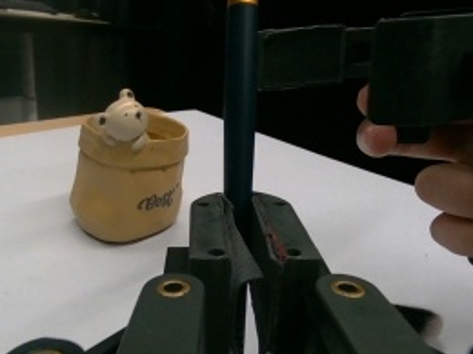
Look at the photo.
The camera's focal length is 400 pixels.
Check whether the width of the cup @ (128, 177) is under 4 centimeters.

No

